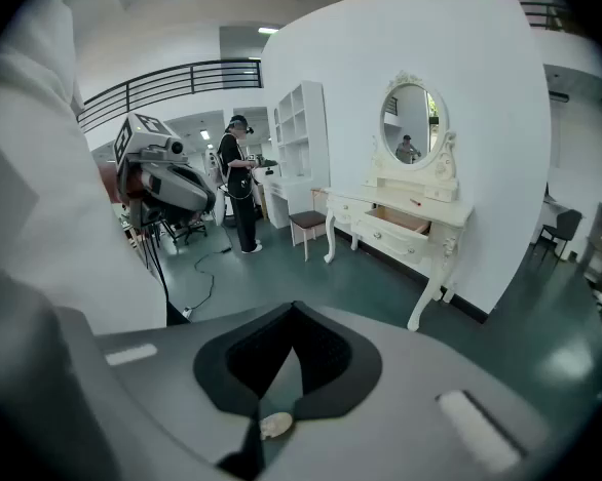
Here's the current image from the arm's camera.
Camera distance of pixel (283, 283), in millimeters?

1394 mm.

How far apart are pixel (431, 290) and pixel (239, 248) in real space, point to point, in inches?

79.5 in.

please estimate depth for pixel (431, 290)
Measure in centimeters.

65.6 cm.

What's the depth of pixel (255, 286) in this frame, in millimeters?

1386 mm.

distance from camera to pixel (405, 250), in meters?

0.538 m.

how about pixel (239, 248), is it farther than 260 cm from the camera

No.

